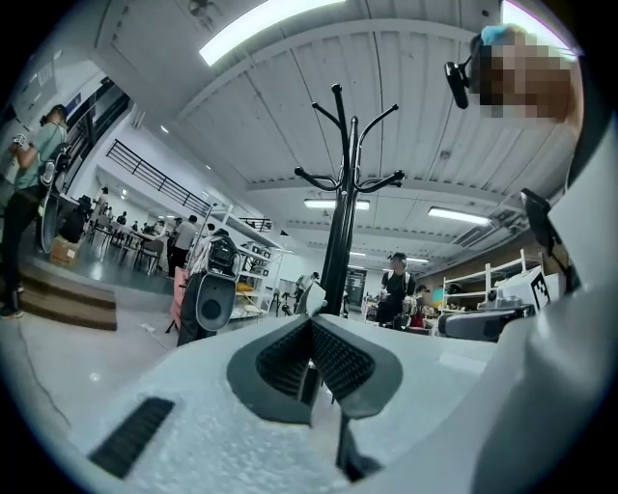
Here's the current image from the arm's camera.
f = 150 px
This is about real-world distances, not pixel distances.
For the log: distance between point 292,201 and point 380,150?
about 7.1 ft
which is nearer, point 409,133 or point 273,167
point 409,133
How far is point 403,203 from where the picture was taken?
about 8.2 ft
